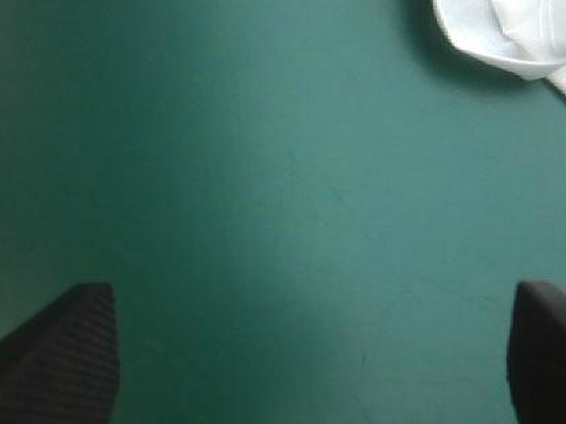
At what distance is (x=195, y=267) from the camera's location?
341 millimetres

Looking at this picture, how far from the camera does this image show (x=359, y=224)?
346 millimetres

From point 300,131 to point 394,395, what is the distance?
0.463ft

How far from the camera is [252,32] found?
358mm

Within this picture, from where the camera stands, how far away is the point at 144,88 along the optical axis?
353mm

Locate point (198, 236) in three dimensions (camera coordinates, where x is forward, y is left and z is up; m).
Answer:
(0.343, 0.043, -0.012)

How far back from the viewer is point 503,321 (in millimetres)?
341

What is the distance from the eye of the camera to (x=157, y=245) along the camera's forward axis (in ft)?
1.12

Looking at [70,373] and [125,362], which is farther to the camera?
[125,362]

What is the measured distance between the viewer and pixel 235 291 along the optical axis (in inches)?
13.38

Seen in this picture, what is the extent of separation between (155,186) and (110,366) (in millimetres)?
231

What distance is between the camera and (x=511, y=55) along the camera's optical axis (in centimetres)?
35.8

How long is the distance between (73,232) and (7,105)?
0.248 ft

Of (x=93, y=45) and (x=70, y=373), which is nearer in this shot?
(x=70, y=373)

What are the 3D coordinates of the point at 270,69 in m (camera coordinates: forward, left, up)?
(0.356, 0.007, 0.077)

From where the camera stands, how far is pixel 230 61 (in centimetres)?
35.6

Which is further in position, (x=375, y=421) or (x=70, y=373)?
(x=375, y=421)

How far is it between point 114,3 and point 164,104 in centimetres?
6.3

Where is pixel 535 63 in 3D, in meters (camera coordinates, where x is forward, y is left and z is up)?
(0.348, -0.136, 0.079)

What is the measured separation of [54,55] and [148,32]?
0.05 metres
